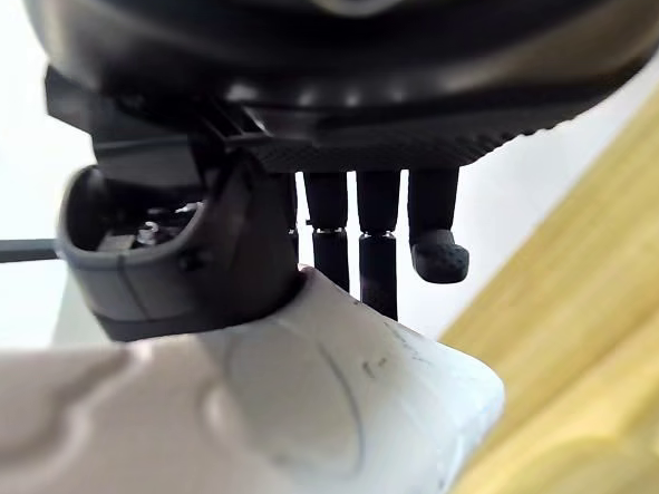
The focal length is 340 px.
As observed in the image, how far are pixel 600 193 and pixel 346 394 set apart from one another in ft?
0.482

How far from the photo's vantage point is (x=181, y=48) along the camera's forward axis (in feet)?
0.144

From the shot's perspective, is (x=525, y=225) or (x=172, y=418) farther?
(x=525, y=225)

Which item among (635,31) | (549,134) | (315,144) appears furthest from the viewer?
(549,134)

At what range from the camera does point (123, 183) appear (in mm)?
60

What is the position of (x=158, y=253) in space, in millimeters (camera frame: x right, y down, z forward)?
(-27, 1, 53)

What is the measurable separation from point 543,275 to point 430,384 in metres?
0.109

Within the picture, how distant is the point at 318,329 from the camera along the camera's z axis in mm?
71

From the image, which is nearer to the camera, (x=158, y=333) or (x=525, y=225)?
(x=158, y=333)

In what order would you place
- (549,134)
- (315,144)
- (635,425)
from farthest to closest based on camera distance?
(549,134) → (635,425) → (315,144)

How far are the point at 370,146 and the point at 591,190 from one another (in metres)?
0.130

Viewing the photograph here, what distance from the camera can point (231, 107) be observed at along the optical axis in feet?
0.175

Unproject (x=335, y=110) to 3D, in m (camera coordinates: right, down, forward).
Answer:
(0.001, -0.021, 0.053)

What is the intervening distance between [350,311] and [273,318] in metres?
0.019

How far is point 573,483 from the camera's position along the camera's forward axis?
14.2 cm

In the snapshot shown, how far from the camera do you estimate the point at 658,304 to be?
5.14 inches

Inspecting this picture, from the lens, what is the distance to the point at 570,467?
0.147 meters

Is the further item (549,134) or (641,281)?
(549,134)

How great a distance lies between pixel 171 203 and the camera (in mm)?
62

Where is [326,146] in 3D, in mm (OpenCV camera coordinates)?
(-1, -20, 67)

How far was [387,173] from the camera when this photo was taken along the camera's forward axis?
0.370 ft

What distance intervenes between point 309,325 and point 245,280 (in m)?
0.017

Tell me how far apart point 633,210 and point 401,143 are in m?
0.130
